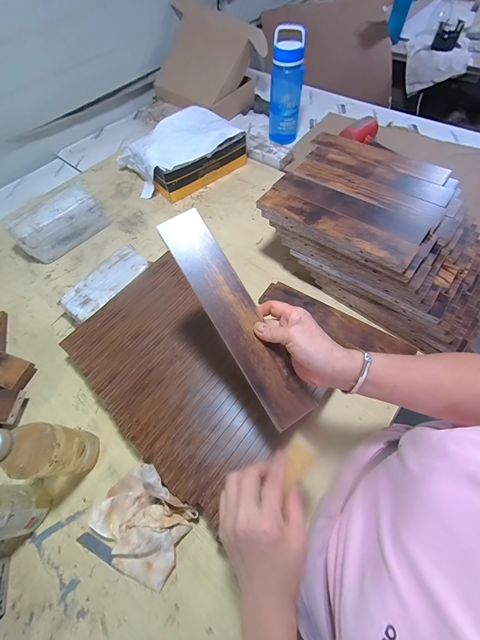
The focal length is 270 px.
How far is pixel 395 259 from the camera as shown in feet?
1.494

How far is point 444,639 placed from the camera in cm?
16.3

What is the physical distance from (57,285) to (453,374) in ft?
2.708

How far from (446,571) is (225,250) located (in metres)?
0.679

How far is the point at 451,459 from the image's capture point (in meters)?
0.231

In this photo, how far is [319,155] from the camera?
2.063 ft

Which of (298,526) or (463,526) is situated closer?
(463,526)

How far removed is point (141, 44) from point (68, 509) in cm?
156.9

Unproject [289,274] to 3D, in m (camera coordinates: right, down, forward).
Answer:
(0.123, -0.112, 0.664)

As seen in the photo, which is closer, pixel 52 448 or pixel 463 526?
pixel 463 526

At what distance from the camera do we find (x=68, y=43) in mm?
972

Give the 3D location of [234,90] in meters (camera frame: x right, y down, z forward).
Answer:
(-0.020, -0.899, 1.052)

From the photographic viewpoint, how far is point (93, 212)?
73.9 centimetres

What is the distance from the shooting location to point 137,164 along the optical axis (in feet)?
2.773

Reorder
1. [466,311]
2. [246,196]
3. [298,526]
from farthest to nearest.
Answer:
[246,196]
[466,311]
[298,526]

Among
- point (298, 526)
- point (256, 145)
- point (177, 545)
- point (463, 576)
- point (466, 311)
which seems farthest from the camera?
point (256, 145)

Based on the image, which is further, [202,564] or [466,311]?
[466,311]

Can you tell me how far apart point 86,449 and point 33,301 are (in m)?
0.429

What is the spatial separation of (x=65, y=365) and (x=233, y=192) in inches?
26.37

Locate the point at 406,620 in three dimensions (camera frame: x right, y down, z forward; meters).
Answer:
(0.113, 0.205, 0.183)

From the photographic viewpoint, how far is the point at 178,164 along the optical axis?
0.769 meters

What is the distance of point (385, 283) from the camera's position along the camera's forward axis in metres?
0.497

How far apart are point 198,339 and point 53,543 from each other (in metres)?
0.393
